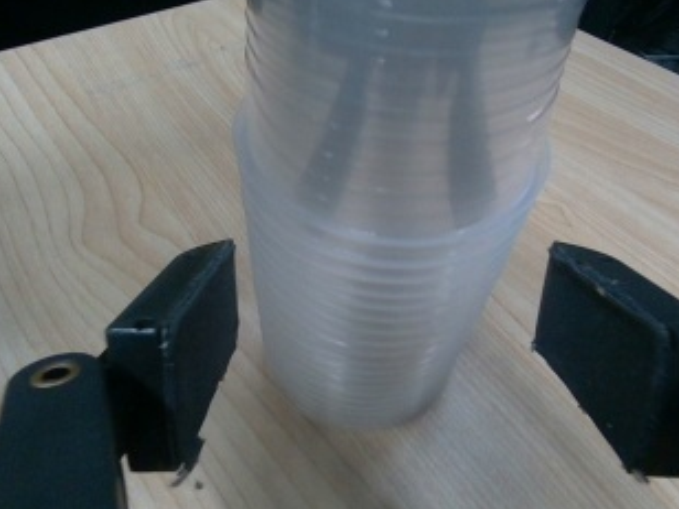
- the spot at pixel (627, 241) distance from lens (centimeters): 22.5
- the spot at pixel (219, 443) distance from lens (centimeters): 15.7
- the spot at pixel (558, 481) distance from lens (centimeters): 15.4
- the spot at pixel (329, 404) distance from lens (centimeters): 14.5
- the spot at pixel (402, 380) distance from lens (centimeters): 12.9
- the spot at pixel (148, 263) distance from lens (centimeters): 20.4
